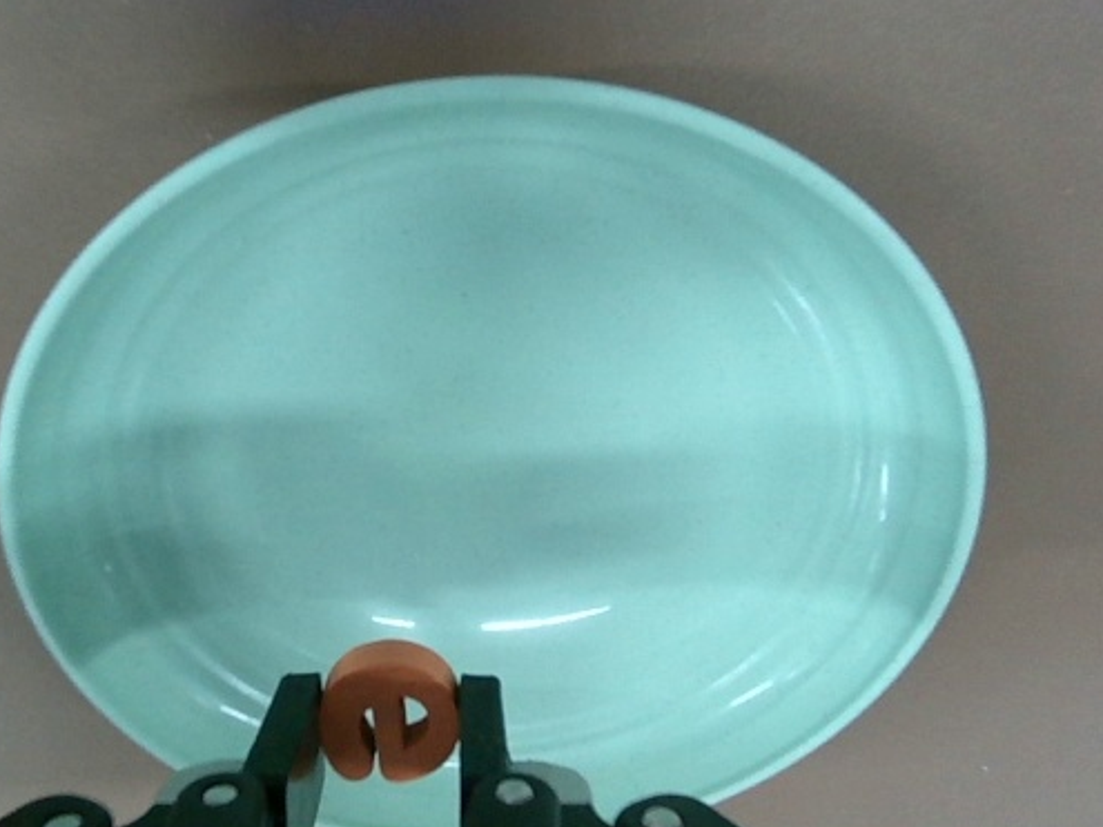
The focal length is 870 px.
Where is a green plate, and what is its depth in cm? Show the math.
Location: (547, 382)
Edges: (11, 379), (980, 493)
Span in pixels = √((980 − 11)² + (493 − 379)²) = 976 px
Physical span ≈ 18.6 cm
Distance from the camera = focal length × physical span ÷ span in pixels = 870 × 18.6 ÷ 976 = 16.6 cm
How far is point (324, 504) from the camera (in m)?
0.195
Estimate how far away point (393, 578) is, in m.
0.206
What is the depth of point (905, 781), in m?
0.256
